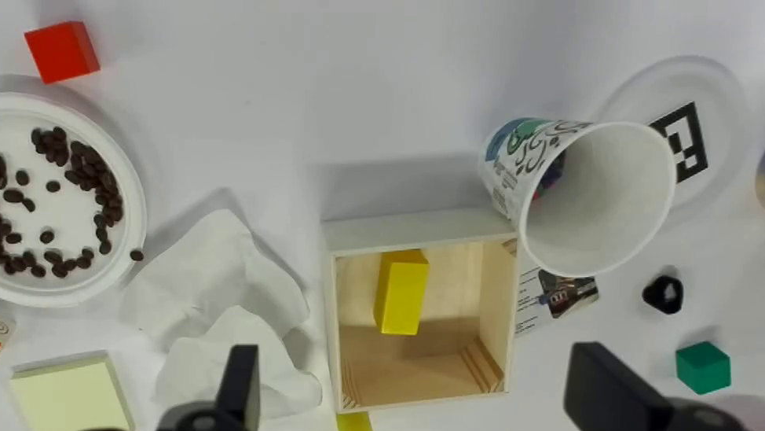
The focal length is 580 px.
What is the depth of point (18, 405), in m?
0.480
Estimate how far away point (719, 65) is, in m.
0.406
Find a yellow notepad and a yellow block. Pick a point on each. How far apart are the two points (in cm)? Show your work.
Yellow notepad: pixel (73, 396), depth ≈ 47.9 cm
Yellow block: pixel (401, 295), depth ≈ 42.7 cm
Offset across the image ≈ 27.8 cm
Depth offset = 47.9 - 42.7 = 5.2 cm
Total distance = √(offset across the image² + depth offset²) = √(27.8² + 5.2²) = 28.3 cm
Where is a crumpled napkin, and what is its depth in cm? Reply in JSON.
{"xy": [225, 291], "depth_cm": 45.2}
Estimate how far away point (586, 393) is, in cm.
14.9
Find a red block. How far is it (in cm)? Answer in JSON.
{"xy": [63, 51], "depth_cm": 35.0}
